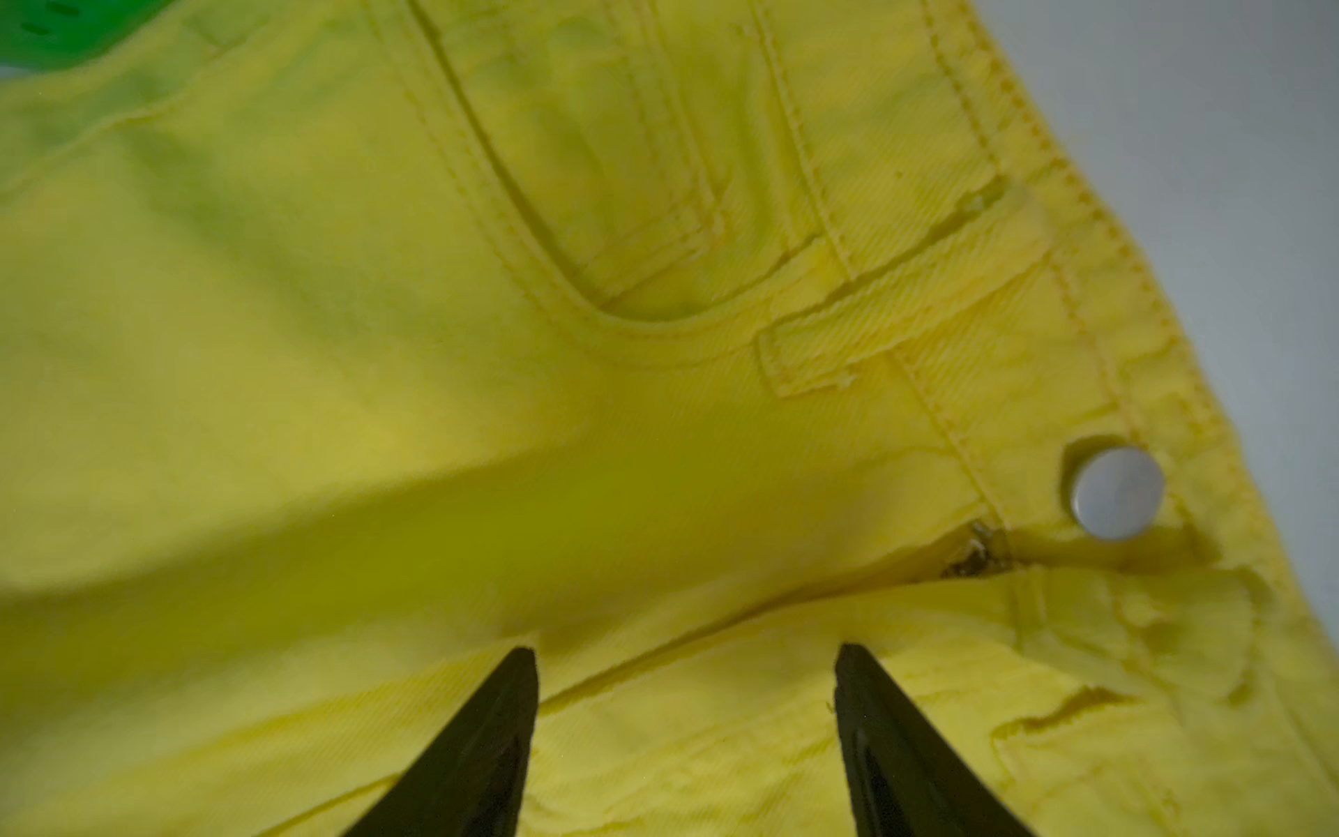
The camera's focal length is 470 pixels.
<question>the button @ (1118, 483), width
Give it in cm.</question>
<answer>1.9 cm</answer>
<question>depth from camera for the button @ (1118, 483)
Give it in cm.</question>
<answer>9.8 cm</answer>
